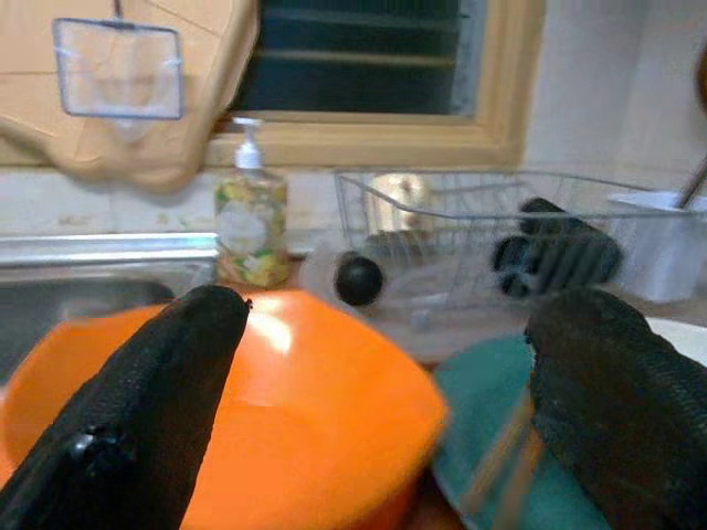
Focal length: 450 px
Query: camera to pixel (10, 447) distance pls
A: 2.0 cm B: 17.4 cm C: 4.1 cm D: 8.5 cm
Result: B: 17.4 cm
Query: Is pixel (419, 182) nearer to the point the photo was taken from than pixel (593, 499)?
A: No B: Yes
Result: A: No
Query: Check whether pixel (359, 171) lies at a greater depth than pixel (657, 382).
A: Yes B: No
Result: A: Yes
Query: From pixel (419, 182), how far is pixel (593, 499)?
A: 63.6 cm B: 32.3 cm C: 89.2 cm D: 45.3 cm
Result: D: 45.3 cm
